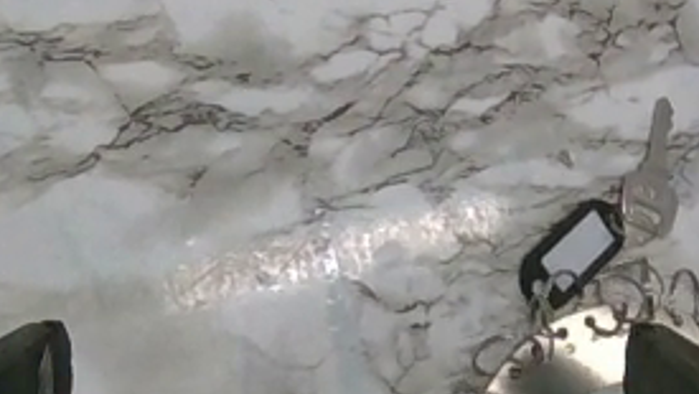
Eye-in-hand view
Which side, left or right, should the arm veer to avoid clipping the silver key at (646, 186)?
left
If this image were projected onto a see-through screen, is the black tag at (585, 240) on the right or left for viewers behind the screen?
left
If the wrist turned the camera toward the black tag at (585, 240), would it be turning left or right?
right
